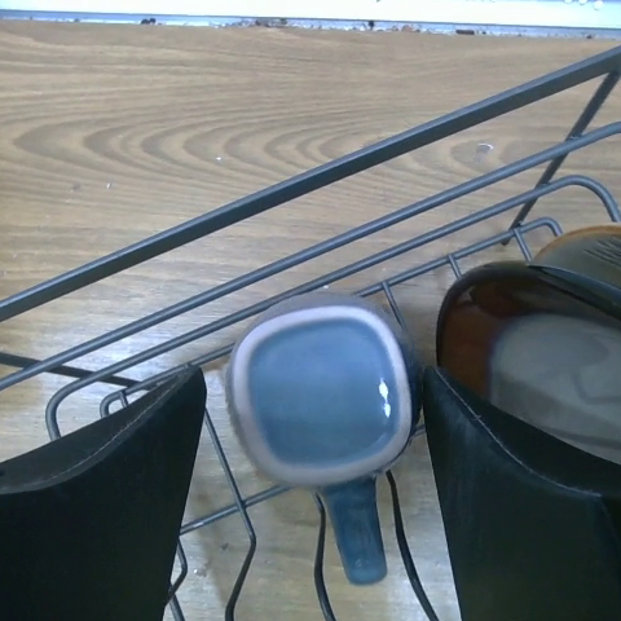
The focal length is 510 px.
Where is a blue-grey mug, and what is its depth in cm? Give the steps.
Position in the image: (322, 390)
Opposite edges: (229, 415), (404, 450)
Size in the image = √((404 - 229)² + (450 - 415)²) = 178 px
Real size ≈ 4.4 cm
Distance from the camera = focal length × real size / size in the image = 510 × 4.4 / 178 = 12.6 cm
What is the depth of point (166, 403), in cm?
11.6
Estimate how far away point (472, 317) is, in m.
0.142
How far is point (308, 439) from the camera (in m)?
0.121
